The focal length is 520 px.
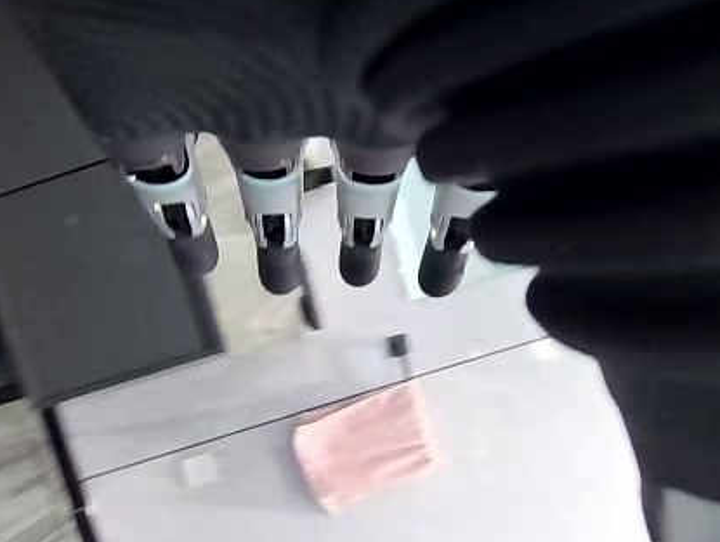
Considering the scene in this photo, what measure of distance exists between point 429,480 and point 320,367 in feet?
1.410

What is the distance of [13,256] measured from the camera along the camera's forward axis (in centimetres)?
91.4

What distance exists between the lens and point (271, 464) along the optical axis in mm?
1349

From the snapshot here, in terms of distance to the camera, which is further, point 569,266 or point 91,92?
point 91,92

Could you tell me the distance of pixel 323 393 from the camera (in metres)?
1.363

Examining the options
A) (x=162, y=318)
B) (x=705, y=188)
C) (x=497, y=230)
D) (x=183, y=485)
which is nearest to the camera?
(x=705, y=188)

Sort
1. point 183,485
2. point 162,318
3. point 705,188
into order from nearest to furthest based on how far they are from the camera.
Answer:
1. point 705,188
2. point 162,318
3. point 183,485

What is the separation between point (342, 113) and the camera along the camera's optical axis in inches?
3.27

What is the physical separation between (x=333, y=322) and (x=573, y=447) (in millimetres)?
745

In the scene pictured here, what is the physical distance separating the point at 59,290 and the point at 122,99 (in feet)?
3.134

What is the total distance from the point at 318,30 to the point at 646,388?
0.062 metres

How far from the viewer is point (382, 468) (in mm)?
1355

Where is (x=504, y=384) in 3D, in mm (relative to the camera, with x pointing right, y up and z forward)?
(388, -309, 1382)

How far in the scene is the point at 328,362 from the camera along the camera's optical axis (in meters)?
1.367

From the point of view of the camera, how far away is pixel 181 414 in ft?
4.418

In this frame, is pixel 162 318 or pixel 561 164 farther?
pixel 162 318

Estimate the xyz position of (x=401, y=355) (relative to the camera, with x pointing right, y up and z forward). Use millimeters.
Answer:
(109, -225, 1370)

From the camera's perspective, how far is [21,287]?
914 millimetres

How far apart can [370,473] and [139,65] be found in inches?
54.92

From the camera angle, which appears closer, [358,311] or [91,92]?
[91,92]

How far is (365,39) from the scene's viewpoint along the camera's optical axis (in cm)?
6.7

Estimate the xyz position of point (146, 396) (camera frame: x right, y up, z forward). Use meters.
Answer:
(-0.557, -0.330, 1.345)

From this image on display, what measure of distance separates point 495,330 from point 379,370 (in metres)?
0.326
